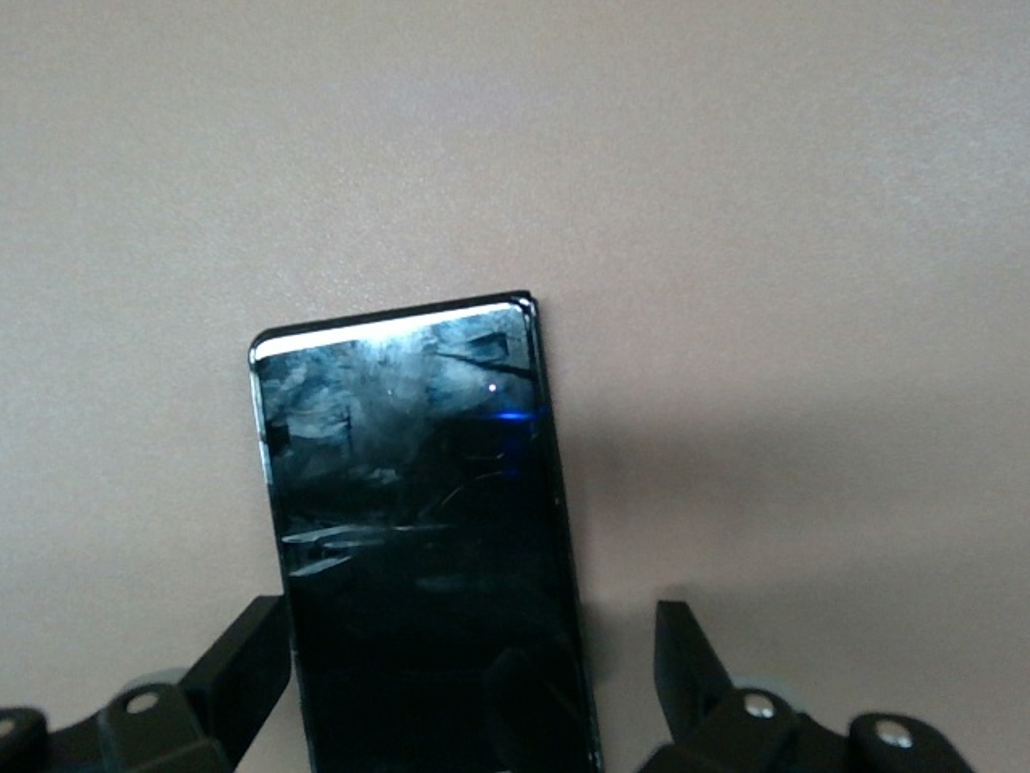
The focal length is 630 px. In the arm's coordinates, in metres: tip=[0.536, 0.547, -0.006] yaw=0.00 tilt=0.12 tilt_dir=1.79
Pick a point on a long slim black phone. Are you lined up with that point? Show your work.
Long slim black phone: pixel (422, 532)
Where the gripper would land: (478, 615)
Offset right in the picture: about -0.012 m
Offset up in the picture: about 0.025 m
Picture right, in the arm's axes = (cos(yaw), sin(yaw)) = (cos(0.00), sin(0.00)) = (1.000, 0.000)
Picture up, in the arm's axes = (-sin(yaw), cos(yaw)) = (0.000, 1.000)
Move = offset right * picture right + offset up * picture up = -0.012 * (1.000, 0.000) + 0.025 * (0.000, 1.000) = (-0.012, 0.025) m
Target = tip + move = (0.536, 0.547) + (-0.012, 0.025) = (0.524, 0.572) m
Distance to move = sqrt((-0.012)^2 + 0.025^2) = 0.028 m
Lined up (within 0.02 m)? 0.028 >= 0.02, so no
